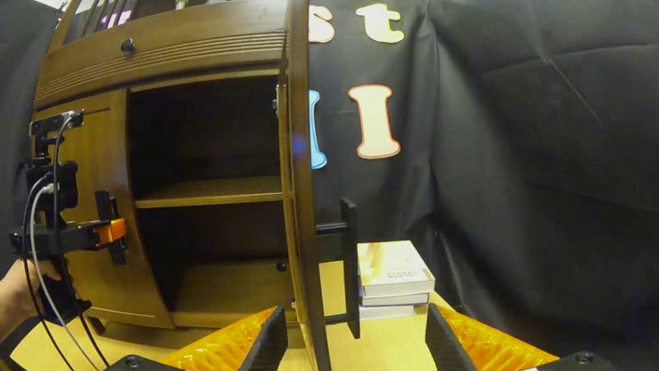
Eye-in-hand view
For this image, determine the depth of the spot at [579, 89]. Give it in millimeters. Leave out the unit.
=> 411
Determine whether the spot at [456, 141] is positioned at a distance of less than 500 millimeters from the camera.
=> No
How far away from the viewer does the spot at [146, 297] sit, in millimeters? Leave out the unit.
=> 445
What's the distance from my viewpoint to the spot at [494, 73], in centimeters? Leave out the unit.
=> 70.4
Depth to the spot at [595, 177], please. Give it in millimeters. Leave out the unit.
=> 413
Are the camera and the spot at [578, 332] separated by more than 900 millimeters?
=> No
